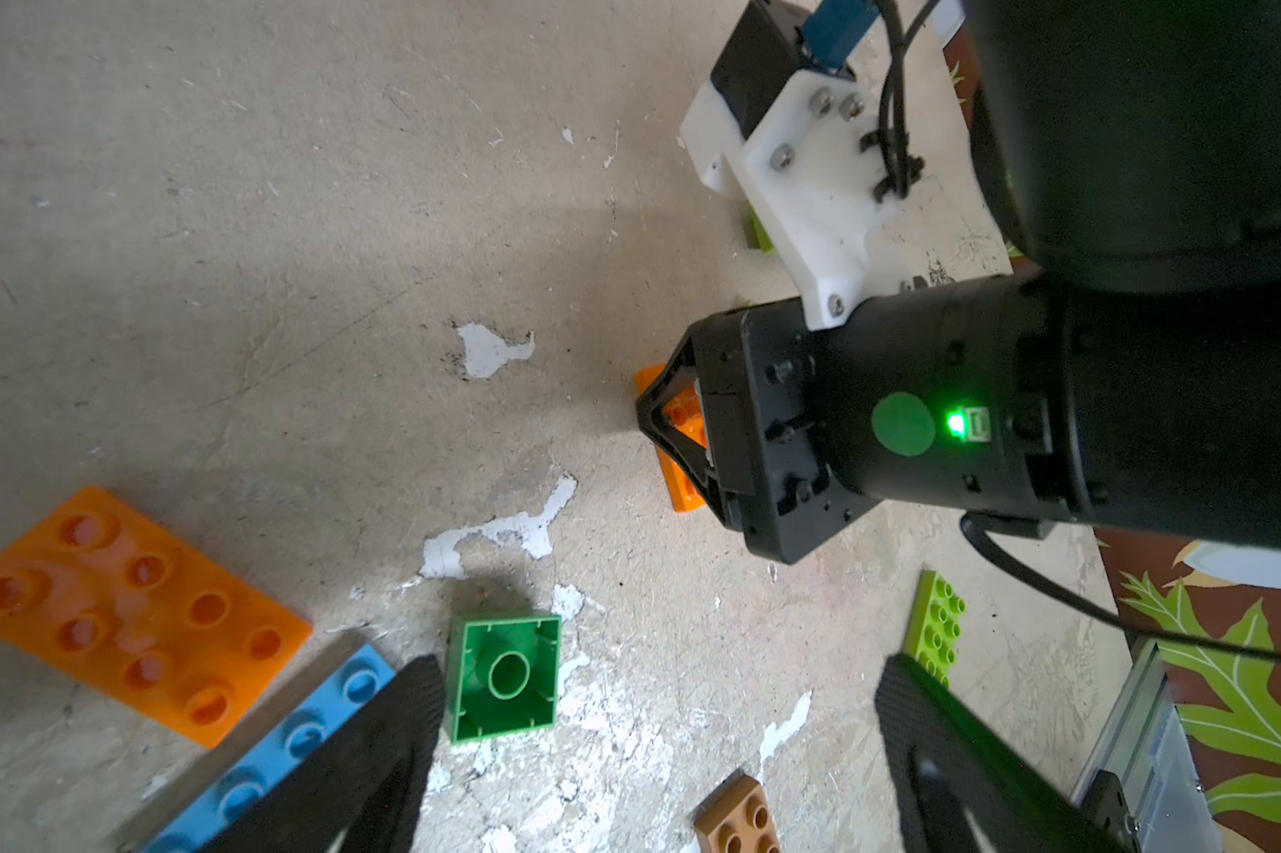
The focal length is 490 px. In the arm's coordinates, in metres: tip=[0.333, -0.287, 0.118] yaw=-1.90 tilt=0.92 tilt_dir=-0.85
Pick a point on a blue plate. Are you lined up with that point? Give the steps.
Blue plate: at (289, 744)
Going straight down, the gripper lands at: (527, 636)
Offset right in the picture ~ -0.060 m
Offset up in the picture ~ -0.022 m
Picture right, in the arm's axes = (cos(yaw), sin(yaw)) = (cos(-1.90), sin(-1.90)) = (-0.323, -0.946)
Picture up, in the arm's axes = (-sin(yaw), cos(yaw)) = (0.946, -0.323)
Move = offset right * picture right + offset up * picture up = -0.060 * (-0.323, -0.946) + (-0.022) * (0.946, -0.323) = (-0.001, 0.064) m
New position = tip + move = (0.333, -0.287) + (-0.001, 0.064) = (0.332, -0.223) m
Length of the move = sqrt((-0.001)**2 + 0.064**2) = 0.064 m
Lined up (within 0.02 m)? 0.064 >= 0.02, so no
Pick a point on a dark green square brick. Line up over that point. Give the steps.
Dark green square brick: at (506, 673)
Going straight down, the gripper lands at: (527, 636)
Offset right in the picture ~ -0.006 m
Offset up in the picture ~ -0.010 m
Picture right, in the arm's axes = (cos(yaw), sin(yaw)) = (cos(-1.90), sin(-1.90)) = (-0.323, -0.946)
Picture up, in the arm's axes = (-sin(yaw), cos(yaw)) = (0.946, -0.323)
Move = offset right * picture right + offset up * picture up = -0.006 * (-0.323, -0.946) + (-0.010) * (0.946, -0.323) = (-0.008, 0.009) m
New position = tip + move = (0.333, -0.287) + (-0.008, 0.009) = (0.325, -0.278) m
Length of the move = sqrt((-0.008)**2 + 0.009**2) = 0.012 m
Lined up to begin with (within 0.02 m)? 0.012 < 0.02, so yes
